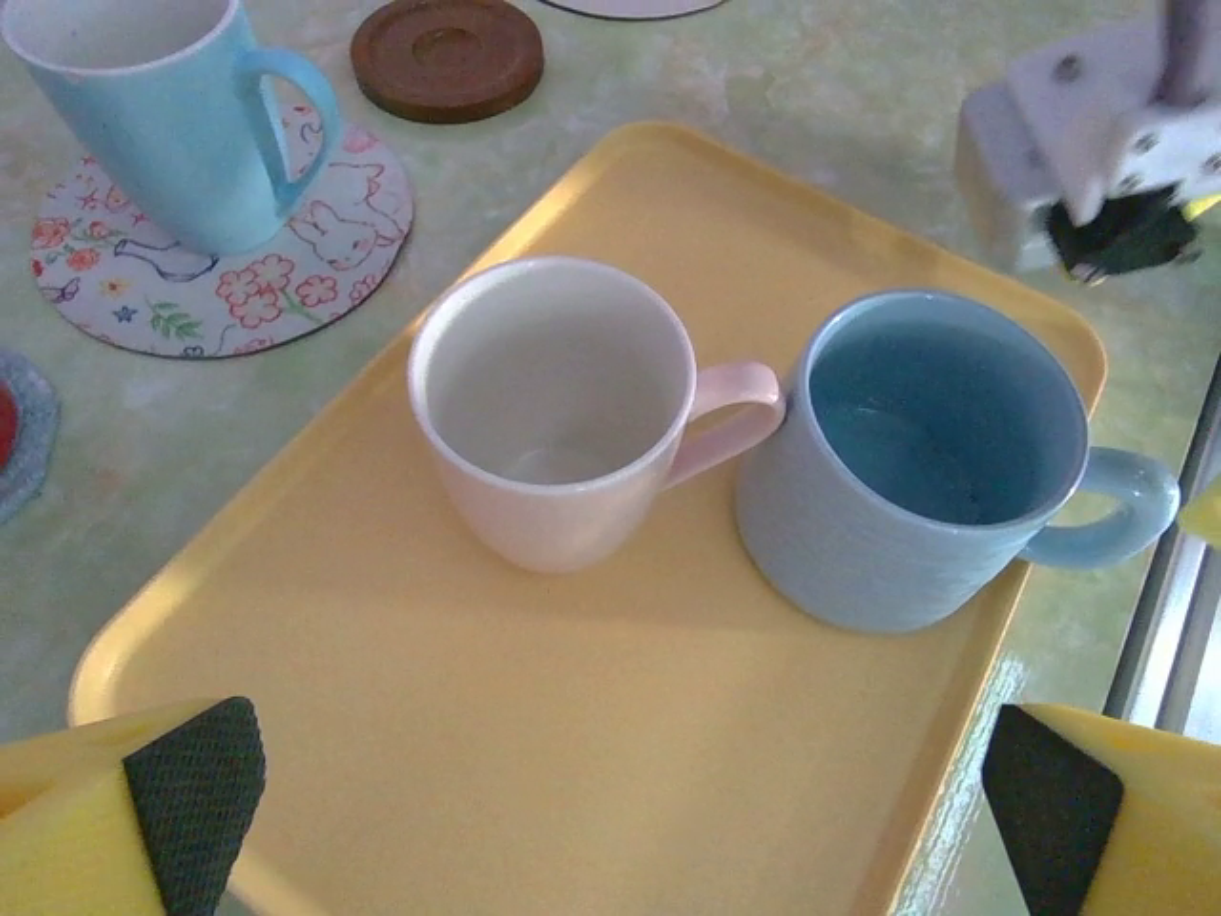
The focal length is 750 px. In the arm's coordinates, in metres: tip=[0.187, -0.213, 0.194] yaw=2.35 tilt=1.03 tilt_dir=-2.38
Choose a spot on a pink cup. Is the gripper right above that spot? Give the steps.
Pink cup: pixel (558, 386)
Going straight down, the gripper lands at: (603, 808)
Error right in the image ≈ -0.019 m
Error up in the image ≈ 0.137 m
Image right, in the arm's axes = (cos(yaw), sin(yaw)) = (cos(2.35), sin(2.35)) = (-0.703, 0.711)
Image up, in the arm's axes = (-sin(yaw), cos(yaw)) = (-0.711, -0.703)
Move = error right × image right + error up × image up = -0.019 × (-0.703, 0.711) + 0.137 × (-0.711, -0.703) = (-0.084, -0.110) m
New position = tip + move = (0.187, -0.213) + (-0.084, -0.110) = (0.103, -0.323) m
Length of the move = √((-0.084)² + (-0.110)²) = 0.138 m
Lined up (within 0.02 m)? 0.138 ≥ 0.02, so no
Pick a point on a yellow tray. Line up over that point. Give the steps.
Yellow tray: pixel (630, 735)
Going straight down, the gripper lands at: (603, 808)
Error right in the image ≈ 0.009 m
Error up in the image ≈ 0.023 m
Image right, in the arm's axes = (cos(yaw), sin(yaw)) = (cos(2.35), sin(2.35)) = (-0.703, 0.711)
Image up, in the arm's axes = (-sin(yaw), cos(yaw)) = (-0.711, -0.703)
Move = error right × image right + error up × image up = 0.009 × (-0.703, 0.711) + 0.023 × (-0.711, -0.703) = (-0.023, -0.010) m
New position = tip + move = (0.187, -0.213) + (-0.023, -0.010) = (0.164, -0.223) m
Length of the move = √((-0.023)² + (-0.010)²) = 0.025 m
Lined up already (within 0.02 m)? 0.025 ≥ 0.02, so no
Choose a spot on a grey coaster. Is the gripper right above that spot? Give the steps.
Grey coaster: pixel (23, 476)
Going straight down, the gripper lands at: (603, 808)
Error right in the image ≈ -0.235 m
Error up in the image ≈ 0.115 m
Image right, in the arm's axes = (cos(yaw), sin(yaw)) = (cos(2.35), sin(2.35)) = (-0.703, 0.711)
Image up, in the arm's axes = (-sin(yaw), cos(yaw)) = (-0.711, -0.703)
Move = error right × image right + error up × image up = -0.235 × (-0.703, 0.711) + 0.115 × (-0.711, -0.703) = (0.083, -0.248) m
New position = tip + move = (0.187, -0.213) + (0.083, -0.248) = (0.270, -0.461) m
Length of the move = √(0.083² + (-0.248)²) = 0.262 m
Lined up (within 0.02 m)? 0.262 ≥ 0.02, so no
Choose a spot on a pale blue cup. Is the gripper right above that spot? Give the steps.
Pale blue cup: pixel (922, 462)
Going straight down, the gripper lands at: (603, 808)
Error right in the image ≈ 0.131 m
Error up in the image ≈ 0.132 m
Image right, in the arm's axes = (cos(yaw), sin(yaw)) = (cos(2.35), sin(2.35)) = (-0.703, 0.711)
Image up, in the arm's axes = (-sin(yaw), cos(yaw)) = (-0.711, -0.703)
Move = error right × image right + error up × image up = 0.131 × (-0.703, 0.711) + 0.132 × (-0.711, -0.703) = (-0.186, 0.000) m
New position = tip + move = (0.187, -0.213) + (-0.186, 0.000) = (0.001, -0.213) m
Length of the move = √((-0.186)² + 0.000²) = 0.186 m
Lined up (within 0.02 m)? 0.186 ≥ 0.02, so no
